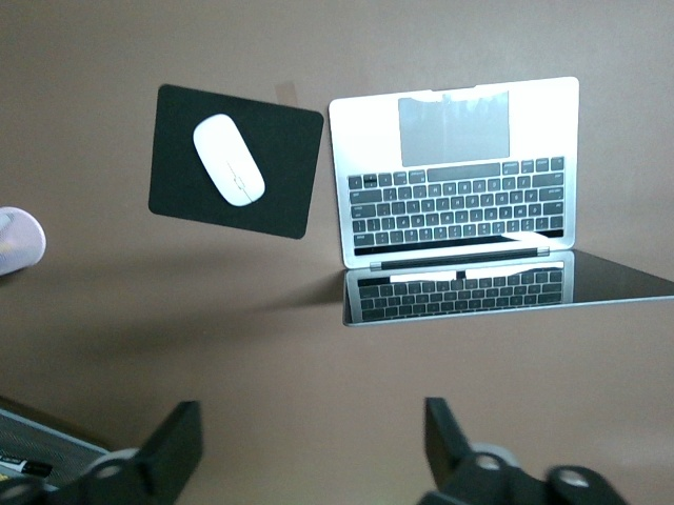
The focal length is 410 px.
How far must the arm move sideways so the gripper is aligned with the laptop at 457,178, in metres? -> It's 0.157 metres right.
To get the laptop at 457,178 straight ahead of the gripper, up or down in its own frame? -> Move the gripper up.
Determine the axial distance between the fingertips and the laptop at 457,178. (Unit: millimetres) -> Roughly 359 millimetres ahead of the tips.
